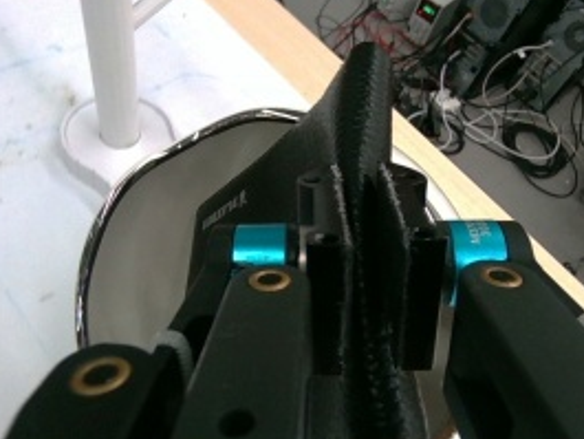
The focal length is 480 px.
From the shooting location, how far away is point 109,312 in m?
0.156

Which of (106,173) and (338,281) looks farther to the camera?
(106,173)

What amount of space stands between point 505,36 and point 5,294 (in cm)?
137.2

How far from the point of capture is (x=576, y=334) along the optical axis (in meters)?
0.061

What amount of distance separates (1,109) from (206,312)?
255 mm

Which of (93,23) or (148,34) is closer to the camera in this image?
(93,23)

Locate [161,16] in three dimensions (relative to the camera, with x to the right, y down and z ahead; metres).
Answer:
(-0.091, -0.143, 0.346)

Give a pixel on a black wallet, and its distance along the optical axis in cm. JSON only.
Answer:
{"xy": [360, 190], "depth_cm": 12.4}

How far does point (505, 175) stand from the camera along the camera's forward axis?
130.7 cm

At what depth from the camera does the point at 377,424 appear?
0.319ft

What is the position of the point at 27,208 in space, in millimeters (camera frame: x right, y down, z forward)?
(-130, -5, 242)

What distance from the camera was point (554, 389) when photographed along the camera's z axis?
0.170 ft

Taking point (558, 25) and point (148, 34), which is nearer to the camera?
point (148, 34)

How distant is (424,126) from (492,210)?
1.074 metres

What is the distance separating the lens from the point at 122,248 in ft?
0.525

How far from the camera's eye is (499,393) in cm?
6.3

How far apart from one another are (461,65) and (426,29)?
17.6 centimetres

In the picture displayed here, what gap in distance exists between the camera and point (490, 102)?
4.676 ft
